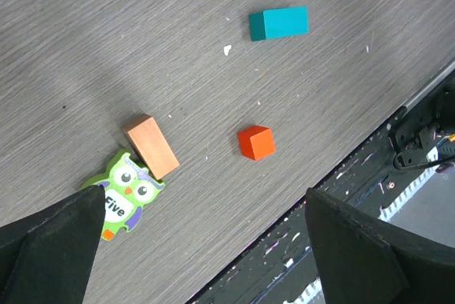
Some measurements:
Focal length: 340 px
Would pushing the teal block @ (277, 23) to the left, as seen from the camera, move it toward the green owl?
(A) no
(B) yes
Answer: B
Shifting my gaze from the green owl to the orange brick @ (255, 137) in this shot, do my eyes move right or left?
(A) right
(B) left
Answer: A
Using top-left origin pixel coordinates, which of the orange brick @ (255, 137) or the green owl has the minimum vertical coordinate?
(A) the orange brick
(B) the green owl
Answer: A
